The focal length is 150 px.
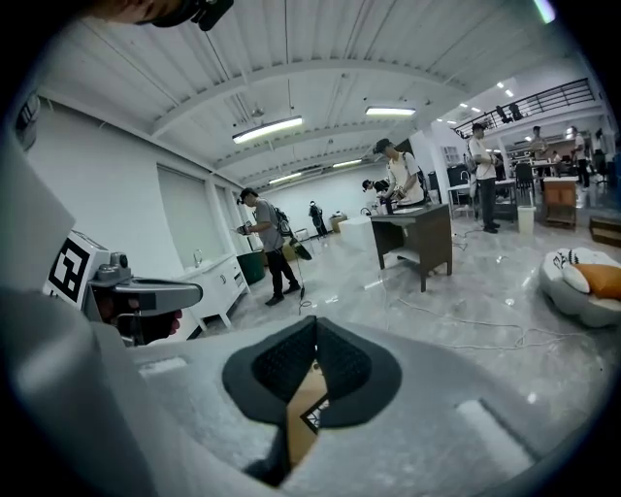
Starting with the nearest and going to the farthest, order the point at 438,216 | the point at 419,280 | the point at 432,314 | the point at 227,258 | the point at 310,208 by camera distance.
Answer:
the point at 432,314, the point at 438,216, the point at 419,280, the point at 227,258, the point at 310,208

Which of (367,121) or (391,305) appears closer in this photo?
(391,305)

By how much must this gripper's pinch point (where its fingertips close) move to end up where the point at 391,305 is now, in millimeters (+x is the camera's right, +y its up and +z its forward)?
(714, -505, 1094)

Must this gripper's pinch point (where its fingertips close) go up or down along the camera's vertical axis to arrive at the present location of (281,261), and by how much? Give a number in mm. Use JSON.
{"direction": "down", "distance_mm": 169}

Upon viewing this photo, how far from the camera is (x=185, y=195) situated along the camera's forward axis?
2219mm

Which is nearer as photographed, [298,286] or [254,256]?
[298,286]

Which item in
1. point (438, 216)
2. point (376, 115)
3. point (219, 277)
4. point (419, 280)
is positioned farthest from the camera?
point (376, 115)

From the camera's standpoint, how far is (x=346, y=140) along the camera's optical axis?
3.794m

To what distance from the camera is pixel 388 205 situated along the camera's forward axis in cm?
138.5

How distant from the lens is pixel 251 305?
206.3cm

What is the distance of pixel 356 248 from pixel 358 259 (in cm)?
65.7

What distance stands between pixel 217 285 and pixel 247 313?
566mm

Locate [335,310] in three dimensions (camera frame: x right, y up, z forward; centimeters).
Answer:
(21.5, -67.5, 142.5)

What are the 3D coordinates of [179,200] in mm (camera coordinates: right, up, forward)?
(-2409, 789, 2038)

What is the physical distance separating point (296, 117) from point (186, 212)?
2.525 m

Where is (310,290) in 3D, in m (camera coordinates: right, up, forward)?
(-0.059, -0.650, 2.004)

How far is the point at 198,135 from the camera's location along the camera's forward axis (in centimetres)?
177.2

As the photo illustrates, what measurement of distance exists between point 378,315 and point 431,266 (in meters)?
0.674

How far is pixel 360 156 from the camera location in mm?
4717

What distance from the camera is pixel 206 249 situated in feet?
8.298

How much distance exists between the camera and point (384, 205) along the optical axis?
1440 mm

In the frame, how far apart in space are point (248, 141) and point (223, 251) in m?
2.559

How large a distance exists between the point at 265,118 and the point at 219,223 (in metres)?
2.465

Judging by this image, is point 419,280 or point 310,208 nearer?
point 419,280

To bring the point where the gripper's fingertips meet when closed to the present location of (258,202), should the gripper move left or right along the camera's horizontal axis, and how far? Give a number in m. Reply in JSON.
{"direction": "left", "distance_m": 0.657}

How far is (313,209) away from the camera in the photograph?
5097mm

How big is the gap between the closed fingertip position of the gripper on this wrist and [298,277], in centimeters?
261.4
